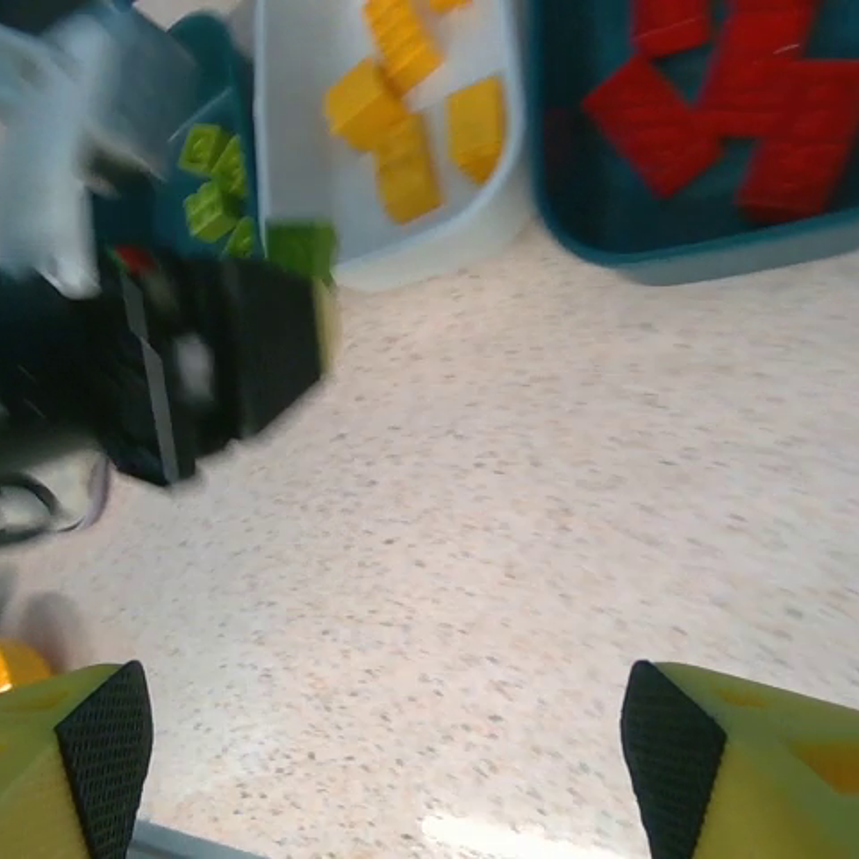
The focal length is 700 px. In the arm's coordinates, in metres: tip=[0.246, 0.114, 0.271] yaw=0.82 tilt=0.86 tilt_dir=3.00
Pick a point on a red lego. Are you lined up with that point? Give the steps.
Red lego: pixel (636, 108)
Going straight down, the gripper lands at: (716, 618)
Offset right in the image ≈ -0.005 m
Offset up in the image ≈ 0.240 m
Image right, in the arm's axes = (cos(yaw), sin(yaw)) = (cos(0.82), sin(0.82)) = (0.682, 0.731)
Image up, in the arm's axes = (-sin(yaw), cos(yaw)) = (-0.731, 0.682)
Move = offset right × image right + offset up × image up = -0.005 × (0.682, 0.731) + 0.240 × (-0.731, 0.682) = (-0.179, 0.160) m
New position = tip + move = (0.246, 0.114) + (-0.179, 0.160) = (0.067, 0.274) m
Distance to move = √((-0.179)² + 0.160²) = 0.240 m
Lined up (within 0.02 m)? 0.240 ≥ 0.02, so no
